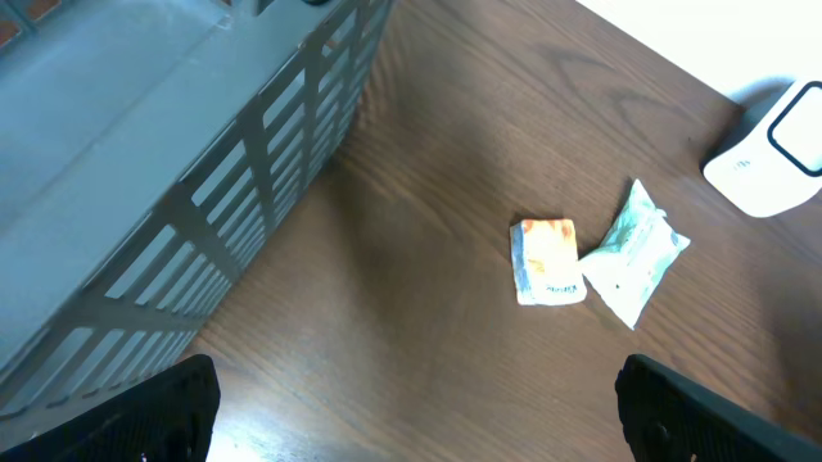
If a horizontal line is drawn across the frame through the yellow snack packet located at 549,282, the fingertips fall below it.
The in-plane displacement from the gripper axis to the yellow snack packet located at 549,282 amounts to 11.6 centimeters to the right and 12.6 centimeters down.
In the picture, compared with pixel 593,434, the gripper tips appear higher.
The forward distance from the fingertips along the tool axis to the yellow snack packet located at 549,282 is 23.3 centimeters.
